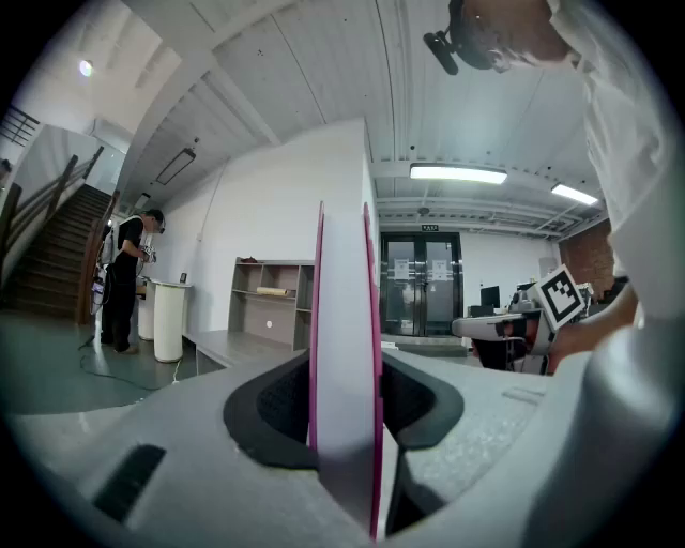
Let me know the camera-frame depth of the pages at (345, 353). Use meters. Looks like 0.083 m.
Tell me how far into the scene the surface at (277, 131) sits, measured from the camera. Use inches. The depth is 54.0 in.
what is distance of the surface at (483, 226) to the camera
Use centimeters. 281.3 cm from the camera.
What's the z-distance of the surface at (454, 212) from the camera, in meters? I'd say 2.943 m.
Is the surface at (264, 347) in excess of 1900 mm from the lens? No
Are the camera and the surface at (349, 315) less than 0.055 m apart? No
